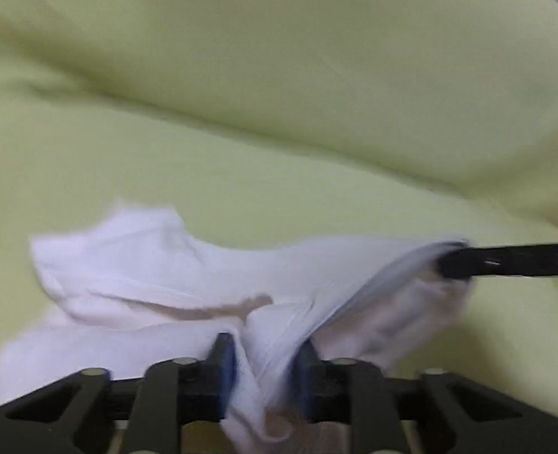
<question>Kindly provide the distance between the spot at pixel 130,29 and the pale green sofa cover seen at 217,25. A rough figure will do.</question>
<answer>~109 millimeters</answer>
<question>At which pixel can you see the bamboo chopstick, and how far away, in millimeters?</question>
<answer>I can't answer that: there isn't a bamboo chopstick in the photo.</answer>
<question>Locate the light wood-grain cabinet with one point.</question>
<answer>I don't see the light wood-grain cabinet anywhere in the frame.</answer>
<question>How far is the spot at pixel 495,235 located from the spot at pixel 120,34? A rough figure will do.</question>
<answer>That's roughly 624 millimeters.</answer>
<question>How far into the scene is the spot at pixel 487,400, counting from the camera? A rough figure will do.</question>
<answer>Around 78 millimeters.</answer>
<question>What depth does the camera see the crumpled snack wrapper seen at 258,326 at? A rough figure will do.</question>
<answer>I don't see the crumpled snack wrapper anywhere in the frame.</answer>
